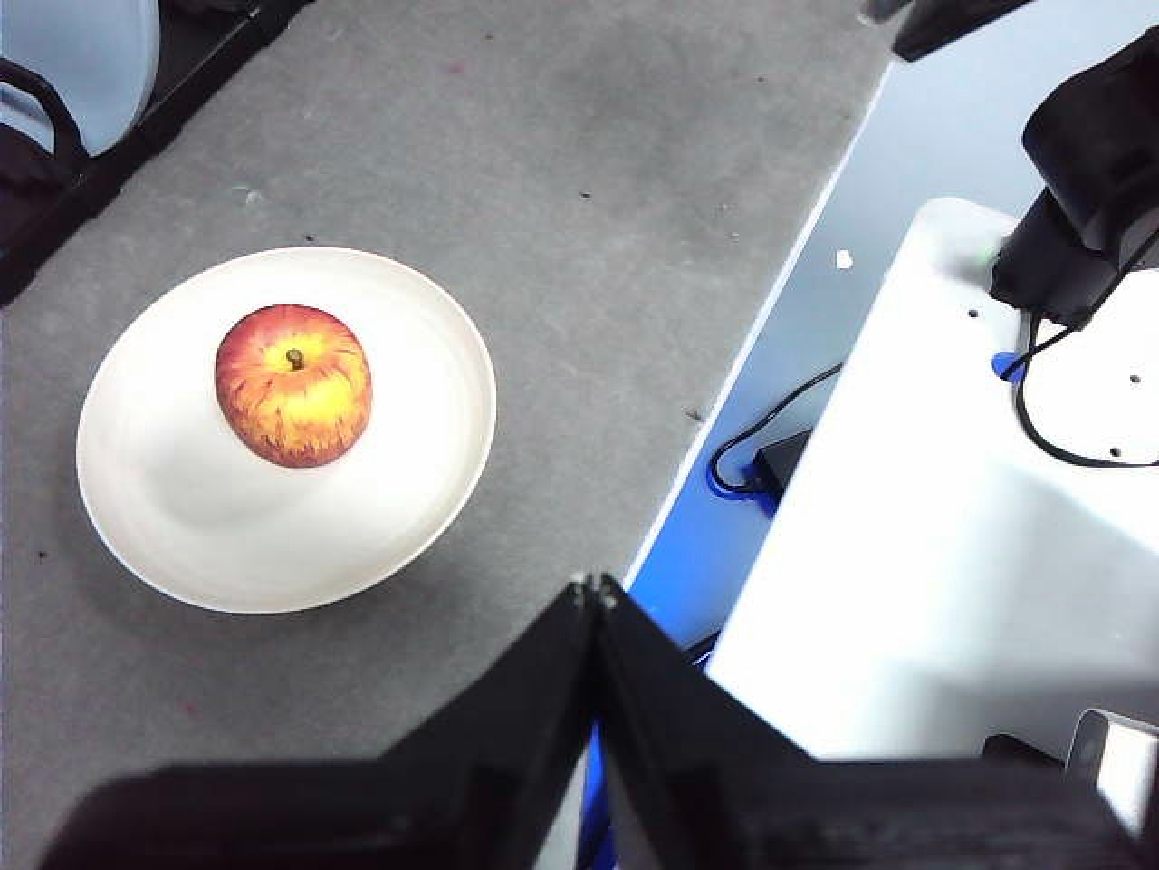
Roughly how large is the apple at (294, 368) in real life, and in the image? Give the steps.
True size ≈ 7.8 cm
Edges: (294, 305), (294, 466)
Apparent size = 466 − 305 = 161 px
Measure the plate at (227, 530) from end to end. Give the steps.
True size ≈ 20.3 cm
Edges: (82, 498), (489, 362)
Apparent size = √((489 − 82)² + (498 − 362)²) = 429 px
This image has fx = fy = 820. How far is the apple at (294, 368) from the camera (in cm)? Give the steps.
Depth = focal length × true size ÷ apparent size = 820 × 7.8 ÷ 161 = 39.7 cm
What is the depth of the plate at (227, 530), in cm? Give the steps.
Depth = focal length × true size ÷ apparent size = 820 × 20.3 ÷ 429 = 38.8 cm
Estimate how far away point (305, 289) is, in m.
0.446
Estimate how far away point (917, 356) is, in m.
0.455
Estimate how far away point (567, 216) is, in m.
0.495
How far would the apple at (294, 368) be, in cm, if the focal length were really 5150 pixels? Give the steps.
Depth = focal length × true size ÷ apparent size = 5150 × 7.8 ÷ 161 = 249.5 cm
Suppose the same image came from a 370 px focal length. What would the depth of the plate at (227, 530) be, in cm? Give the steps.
Depth = focal length × true size ÷ apparent size = 370 × 20.3 ÷ 429 = 17.5 cm
